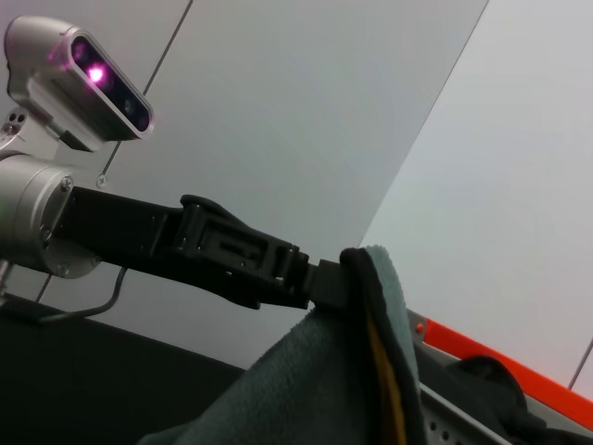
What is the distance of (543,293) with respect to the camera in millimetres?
576

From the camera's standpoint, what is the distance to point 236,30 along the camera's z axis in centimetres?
66.6

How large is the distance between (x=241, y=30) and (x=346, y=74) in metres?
0.153

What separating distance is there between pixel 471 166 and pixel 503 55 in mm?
167

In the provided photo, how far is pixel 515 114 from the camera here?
70.2 cm

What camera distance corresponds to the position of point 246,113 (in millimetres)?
692

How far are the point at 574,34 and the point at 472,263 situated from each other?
1.018ft

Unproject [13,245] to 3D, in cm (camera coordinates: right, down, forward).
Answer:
(-13.4, 1.0, 26.3)

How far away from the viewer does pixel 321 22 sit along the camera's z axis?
2.334 feet

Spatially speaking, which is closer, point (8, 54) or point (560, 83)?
point (8, 54)

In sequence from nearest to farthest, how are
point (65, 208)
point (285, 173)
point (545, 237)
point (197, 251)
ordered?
point (197, 251), point (65, 208), point (545, 237), point (285, 173)

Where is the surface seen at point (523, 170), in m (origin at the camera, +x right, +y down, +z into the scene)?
(0.257, -0.063, 0.660)

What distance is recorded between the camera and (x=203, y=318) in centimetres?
73.2

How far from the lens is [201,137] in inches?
26.56

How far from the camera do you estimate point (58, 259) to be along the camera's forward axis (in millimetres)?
272

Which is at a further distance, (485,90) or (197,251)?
(485,90)

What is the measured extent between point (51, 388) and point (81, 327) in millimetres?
101

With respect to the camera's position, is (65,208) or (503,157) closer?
(65,208)

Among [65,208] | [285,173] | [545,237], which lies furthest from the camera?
[285,173]

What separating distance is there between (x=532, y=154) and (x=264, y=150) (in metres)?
0.321

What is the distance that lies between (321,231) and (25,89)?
50.1cm

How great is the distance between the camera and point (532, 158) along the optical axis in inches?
25.85

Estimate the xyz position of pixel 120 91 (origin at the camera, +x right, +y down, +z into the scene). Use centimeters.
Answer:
(-11.0, -8.1, 34.4)
